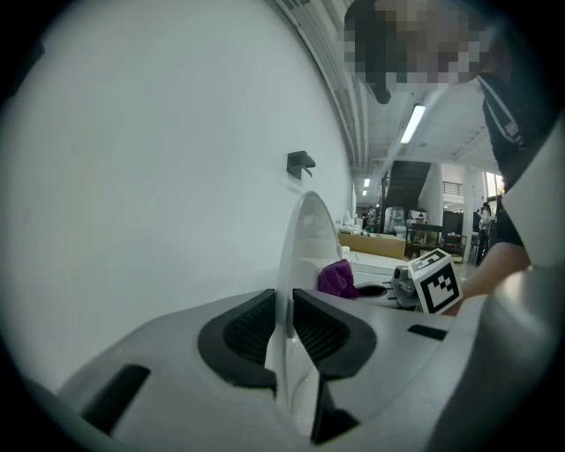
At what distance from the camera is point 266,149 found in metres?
0.502

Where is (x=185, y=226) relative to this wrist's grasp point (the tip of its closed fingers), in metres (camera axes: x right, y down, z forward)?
(-0.236, -0.051, 0.165)

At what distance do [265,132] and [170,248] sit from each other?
0.529 metres

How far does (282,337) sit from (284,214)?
0.569 metres

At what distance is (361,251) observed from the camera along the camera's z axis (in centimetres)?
118.3

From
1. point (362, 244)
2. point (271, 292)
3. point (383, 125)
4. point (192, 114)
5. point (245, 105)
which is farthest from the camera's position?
point (383, 125)

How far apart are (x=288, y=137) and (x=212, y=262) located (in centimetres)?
68.0

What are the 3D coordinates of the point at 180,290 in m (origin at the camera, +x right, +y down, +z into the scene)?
(-0.244, 0.155, 0.255)

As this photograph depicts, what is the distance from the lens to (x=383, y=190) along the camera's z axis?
4.248 metres

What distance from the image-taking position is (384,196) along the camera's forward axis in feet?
13.734

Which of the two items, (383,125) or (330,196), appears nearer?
(330,196)

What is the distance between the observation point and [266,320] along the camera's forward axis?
0.092 meters

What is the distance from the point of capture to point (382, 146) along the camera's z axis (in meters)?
2.590

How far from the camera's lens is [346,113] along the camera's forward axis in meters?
1.715

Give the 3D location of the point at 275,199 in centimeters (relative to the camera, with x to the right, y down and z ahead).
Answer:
(-3.0, -11.6, 58.0)

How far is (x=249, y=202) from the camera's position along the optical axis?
17.70 inches

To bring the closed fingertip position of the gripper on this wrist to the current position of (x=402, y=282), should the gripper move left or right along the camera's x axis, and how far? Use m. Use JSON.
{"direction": "right", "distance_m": 0.182}

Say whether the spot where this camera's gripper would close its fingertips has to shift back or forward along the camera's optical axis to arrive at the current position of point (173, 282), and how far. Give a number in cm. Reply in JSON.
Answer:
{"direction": "forward", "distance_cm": 13.4}

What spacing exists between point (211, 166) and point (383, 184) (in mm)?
5709

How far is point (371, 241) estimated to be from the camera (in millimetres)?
1153

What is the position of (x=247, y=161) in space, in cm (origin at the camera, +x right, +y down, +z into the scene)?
(-12.1, -21.9, 42.8)

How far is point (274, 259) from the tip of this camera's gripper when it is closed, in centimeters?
49.3

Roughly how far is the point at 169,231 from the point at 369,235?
1.489m

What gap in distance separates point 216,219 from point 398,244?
4.759ft

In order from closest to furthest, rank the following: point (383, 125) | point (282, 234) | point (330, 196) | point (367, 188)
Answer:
point (282, 234)
point (330, 196)
point (383, 125)
point (367, 188)

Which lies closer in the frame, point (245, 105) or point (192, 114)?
point (192, 114)

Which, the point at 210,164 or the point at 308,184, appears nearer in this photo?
the point at 210,164
